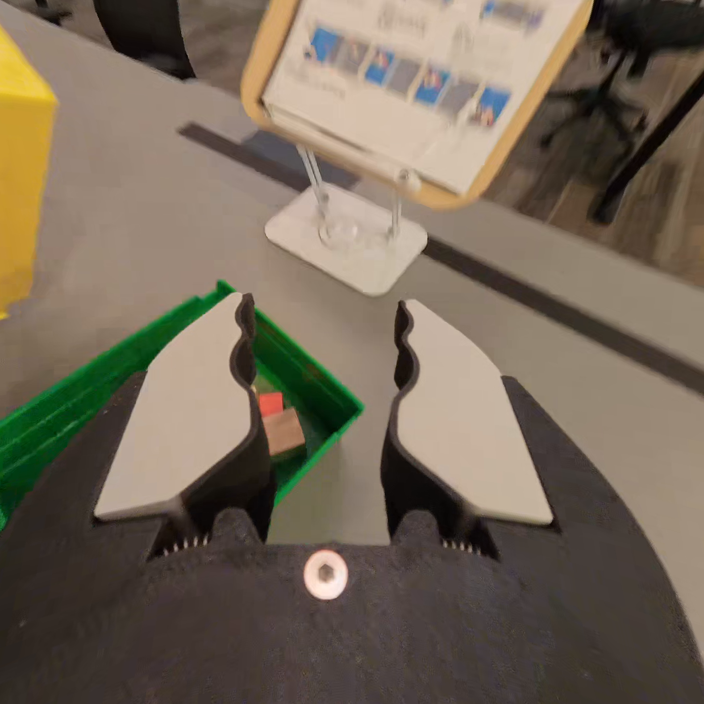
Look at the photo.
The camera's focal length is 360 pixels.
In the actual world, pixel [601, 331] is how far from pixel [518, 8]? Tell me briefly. Roughly 390 millimeters in a straight line.
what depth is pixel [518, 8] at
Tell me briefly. Estimated at 328 millimeters.
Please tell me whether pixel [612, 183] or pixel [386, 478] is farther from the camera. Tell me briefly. pixel [612, 183]
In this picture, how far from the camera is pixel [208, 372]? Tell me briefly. About 87 millimeters from the camera.
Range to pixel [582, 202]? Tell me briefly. Estimated at 1761 millimeters.
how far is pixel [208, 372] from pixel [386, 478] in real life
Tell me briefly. Roughly 49 millimeters.
